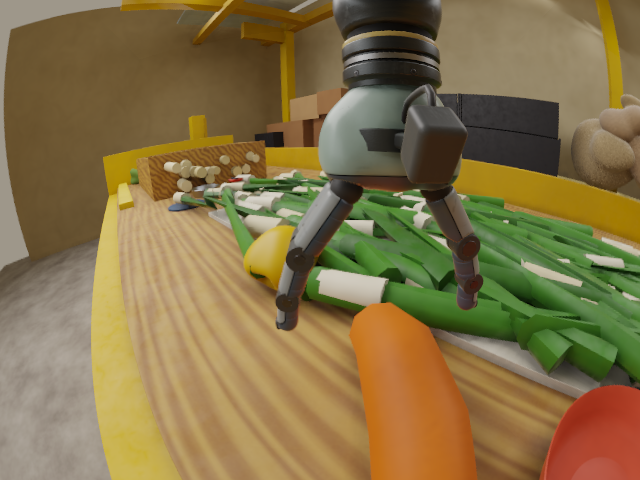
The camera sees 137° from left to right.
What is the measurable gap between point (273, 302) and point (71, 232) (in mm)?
4726

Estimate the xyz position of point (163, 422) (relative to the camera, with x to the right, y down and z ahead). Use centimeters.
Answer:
(-19.5, 22.7, 23.7)

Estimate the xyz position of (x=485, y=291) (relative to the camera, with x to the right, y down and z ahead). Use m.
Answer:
(0.258, 0.080, 0.357)

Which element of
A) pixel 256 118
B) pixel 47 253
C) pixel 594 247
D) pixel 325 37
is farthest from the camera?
pixel 256 118

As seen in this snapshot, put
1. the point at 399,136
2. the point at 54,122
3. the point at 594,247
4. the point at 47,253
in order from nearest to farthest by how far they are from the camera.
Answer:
the point at 399,136
the point at 594,247
the point at 54,122
the point at 47,253

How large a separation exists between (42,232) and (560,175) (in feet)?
23.725

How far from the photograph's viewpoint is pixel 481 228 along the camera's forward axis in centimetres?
57.4

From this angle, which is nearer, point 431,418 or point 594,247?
point 431,418

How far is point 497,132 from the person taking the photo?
179.2 cm

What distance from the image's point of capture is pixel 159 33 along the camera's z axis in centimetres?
301.2

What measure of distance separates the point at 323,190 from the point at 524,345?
1.167 ft

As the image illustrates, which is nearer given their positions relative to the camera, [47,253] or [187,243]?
[187,243]

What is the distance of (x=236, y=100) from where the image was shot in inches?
175.76

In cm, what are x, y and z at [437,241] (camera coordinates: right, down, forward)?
(25.7, 0.3, 54.7)

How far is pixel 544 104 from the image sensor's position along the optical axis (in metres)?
1.400

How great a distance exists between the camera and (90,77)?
253.0cm

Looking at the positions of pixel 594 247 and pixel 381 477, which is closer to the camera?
pixel 381 477

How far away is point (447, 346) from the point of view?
0.357 metres

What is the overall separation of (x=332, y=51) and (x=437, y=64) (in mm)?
4973

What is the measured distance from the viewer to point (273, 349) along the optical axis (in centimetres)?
37.6

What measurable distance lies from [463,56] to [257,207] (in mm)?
3379

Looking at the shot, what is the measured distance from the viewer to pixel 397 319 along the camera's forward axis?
262mm

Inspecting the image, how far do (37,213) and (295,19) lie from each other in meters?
5.188
